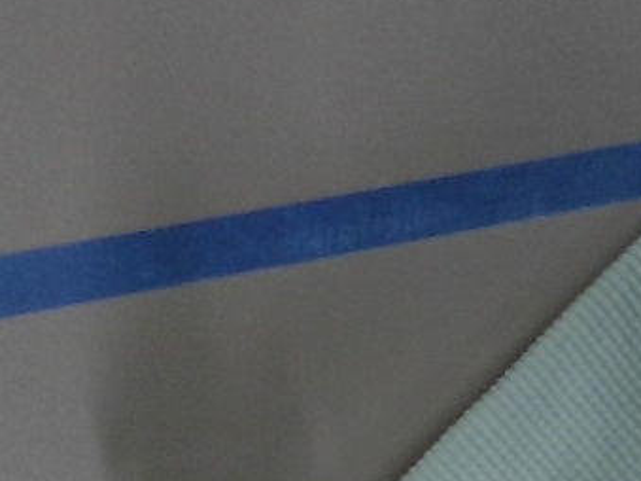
Q1. Is pixel (371, 440) more distant from the camera than 300 mm? True or false?
A1. false

Q2. dist pixel (568, 339) to pixel (329, 453) (mm)? Number only.
A2. 46

Q3. How far away from the viewer does pixel (309, 305) sit (mm)? Number only.
A3. 147

Q4. depth from camera for pixel (571, 88)
Answer in mm. Number only.
A4. 151

Q5. What's the camera's distance to pixel (59, 218) (mm)? Number only.
A5. 137

Q6. Let me know the depth of pixel (551, 440). Answer in mm. Number only.
A6. 158

